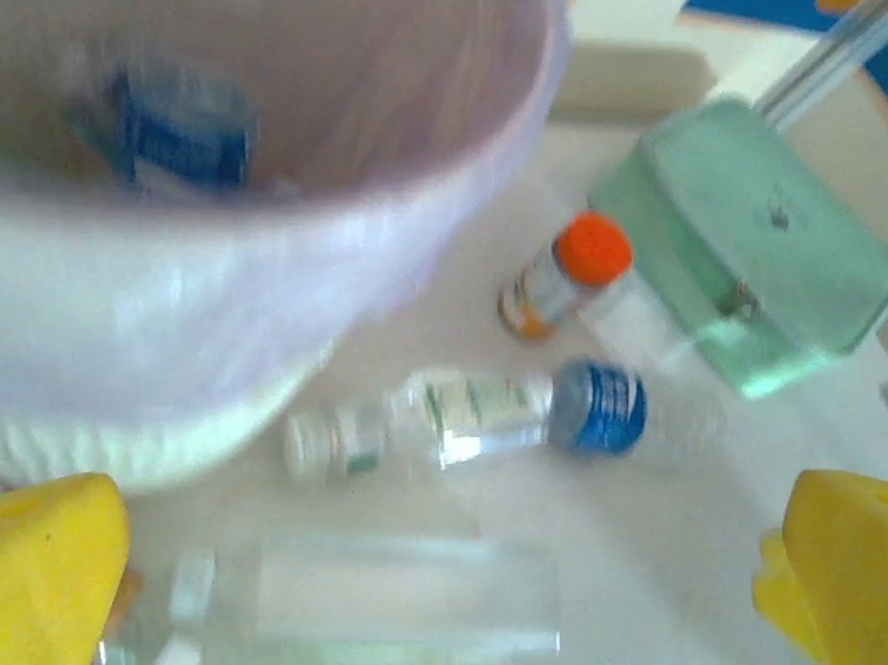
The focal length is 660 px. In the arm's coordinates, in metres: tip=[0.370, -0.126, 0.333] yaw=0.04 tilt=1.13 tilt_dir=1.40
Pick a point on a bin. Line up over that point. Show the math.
Bin: at (535, 62)
Where the gripper would land: below the picture
Offset right in the picture ~ 0.035 m
Offset up in the picture ~ 0.140 m
Picture right, in the arm's axes = (cos(yaw), sin(yaw)) = (cos(0.04), sin(0.04)) = (0.999, 0.040)
Picture up, in the arm's axes = (-sin(yaw), cos(yaw)) = (-0.040, 0.999)
Move = offset right * picture right + offset up * picture up = 0.035 * (0.999, 0.040) + 0.140 * (-0.040, 0.999) = (0.029, 0.141) m
Goal = tip + move = (0.370, -0.126) + (0.029, 0.141) = (0.399, 0.015) m
Distance to move = sqrt(0.029**2 + 0.141**2) = 0.144 m
Lined up already (within 0.02 m)? 0.144 >= 0.02, so no
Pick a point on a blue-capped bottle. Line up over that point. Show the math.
Blue-capped bottle: at (476, 416)
Where the gripper would land: below the picture
Offset right in the picture ~ 0.127 m
Offset up in the picture ~ 0.137 m
Picture right, in the arm's axes = (cos(yaw), sin(yaw)) = (cos(0.04), sin(0.04)) = (0.999, 0.040)
Picture up, in the arm's axes = (-sin(yaw), cos(yaw)) = (-0.040, 0.999)
Move = offset right * picture right + offset up * picture up = 0.127 * (0.999, 0.040) + 0.137 * (-0.040, 0.999) = (0.121, 0.142) m
Goal = tip + move = (0.370, -0.126) + (0.121, 0.142) = (0.491, 0.016) m
Distance to move = sqrt(0.121**2 + 0.142**2) = 0.187 m
Lined up already (within 0.02 m)? 0.187 >= 0.02, so no
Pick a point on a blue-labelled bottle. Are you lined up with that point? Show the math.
Blue-labelled bottle: at (160, 138)
Where the gripper would land: below the picture
Offset right in the picture ~ -0.078 m
Offset up in the picture ~ 0.198 m
Picture right, in the arm's axes = (cos(yaw), sin(yaw)) = (cos(0.04), sin(0.04)) = (0.999, 0.040)
Picture up, in the arm's axes = (-sin(yaw), cos(yaw)) = (-0.040, 0.999)
Move = offset right * picture right + offset up * picture up = -0.078 * (0.999, 0.040) + 0.198 * (-0.040, 0.999) = (-0.086, 0.195) m
Goal = tip + move = (0.370, -0.126) + (-0.086, 0.195) = (0.284, 0.069) m
Distance to move = sqrt((-0.086)**2 + 0.195**2) = 0.213 m
Lined up (within 0.02 m)? 0.213 >= 0.02, so no
